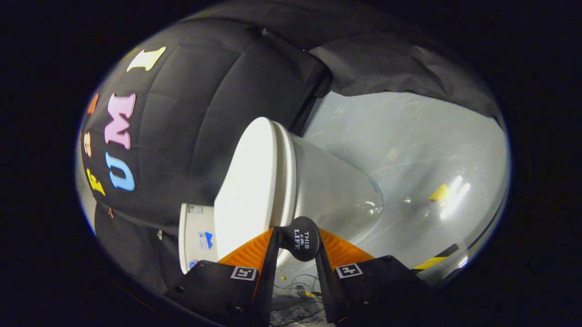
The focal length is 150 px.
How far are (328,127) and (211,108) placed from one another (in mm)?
634

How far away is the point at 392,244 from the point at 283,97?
95.4cm

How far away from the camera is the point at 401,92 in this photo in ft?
1.373

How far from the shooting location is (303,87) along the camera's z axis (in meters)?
0.791

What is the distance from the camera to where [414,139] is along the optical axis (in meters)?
0.368

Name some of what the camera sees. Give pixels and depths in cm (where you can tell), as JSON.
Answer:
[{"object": "yellow-black strip", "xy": [436, 259]}, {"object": "small black round knob", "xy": [300, 247]}, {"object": "seat", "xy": [286, 168]}, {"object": "bowl", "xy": [336, 190]}, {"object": "grey glossy floor", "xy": [409, 136], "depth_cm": 38.9}, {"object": "white tank", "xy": [195, 236], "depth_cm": 37.8}]

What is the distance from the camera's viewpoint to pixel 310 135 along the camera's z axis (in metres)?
0.810

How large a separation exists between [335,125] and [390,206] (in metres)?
0.499

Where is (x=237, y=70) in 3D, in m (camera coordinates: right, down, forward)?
(-0.299, -0.568, 0.554)

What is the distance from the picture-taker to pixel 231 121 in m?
0.724

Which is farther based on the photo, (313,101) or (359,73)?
(313,101)

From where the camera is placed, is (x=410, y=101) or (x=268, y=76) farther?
(x=268, y=76)

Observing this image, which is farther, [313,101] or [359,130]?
[313,101]

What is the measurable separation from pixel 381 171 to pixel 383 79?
488mm

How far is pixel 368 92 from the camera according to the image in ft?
1.876

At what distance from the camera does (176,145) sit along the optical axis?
0.623 meters

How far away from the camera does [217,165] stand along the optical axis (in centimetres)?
84.3

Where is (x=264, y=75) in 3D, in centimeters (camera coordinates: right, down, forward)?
(-16.9, -56.3, 64.1)
